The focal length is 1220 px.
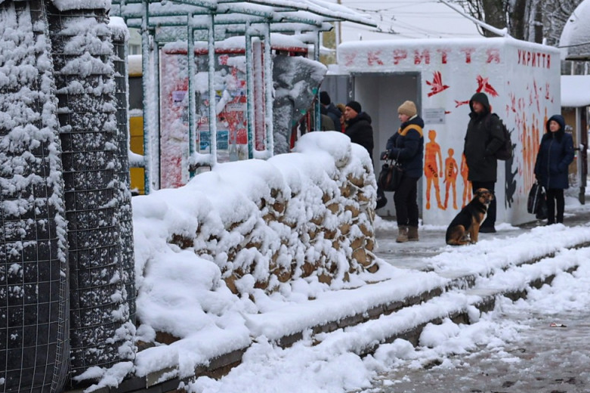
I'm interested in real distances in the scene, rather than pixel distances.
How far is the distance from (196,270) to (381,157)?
1050 centimetres

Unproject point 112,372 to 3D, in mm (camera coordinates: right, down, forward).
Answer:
(-891, 865, 6143)

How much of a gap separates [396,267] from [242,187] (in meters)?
4.34

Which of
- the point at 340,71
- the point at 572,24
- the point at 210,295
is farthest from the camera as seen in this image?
the point at 572,24

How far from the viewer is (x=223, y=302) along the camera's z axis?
295 inches

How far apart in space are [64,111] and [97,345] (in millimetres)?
1150

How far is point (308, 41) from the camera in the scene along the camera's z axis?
43.6 ft

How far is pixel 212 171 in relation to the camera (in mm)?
8592

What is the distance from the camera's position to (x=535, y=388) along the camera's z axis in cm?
784

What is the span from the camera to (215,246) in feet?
25.2

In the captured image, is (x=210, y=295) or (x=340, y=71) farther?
(x=340, y=71)

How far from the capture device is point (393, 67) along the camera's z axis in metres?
17.7

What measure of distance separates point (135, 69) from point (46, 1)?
1463 cm

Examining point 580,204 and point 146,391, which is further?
point 580,204

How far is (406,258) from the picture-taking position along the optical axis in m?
13.5

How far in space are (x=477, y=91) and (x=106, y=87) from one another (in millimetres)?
11587

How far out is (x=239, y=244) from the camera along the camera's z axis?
8.01m

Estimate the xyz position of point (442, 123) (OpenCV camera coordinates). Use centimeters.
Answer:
(210, -104, 1730)

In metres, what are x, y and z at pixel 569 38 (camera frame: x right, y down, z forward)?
(6.27, -3.62, 27.33)

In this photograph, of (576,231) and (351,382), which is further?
(576,231)

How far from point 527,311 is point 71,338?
245 inches

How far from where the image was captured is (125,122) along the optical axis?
6.42 meters

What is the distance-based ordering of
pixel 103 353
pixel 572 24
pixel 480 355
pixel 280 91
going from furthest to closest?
pixel 572 24, pixel 280 91, pixel 480 355, pixel 103 353
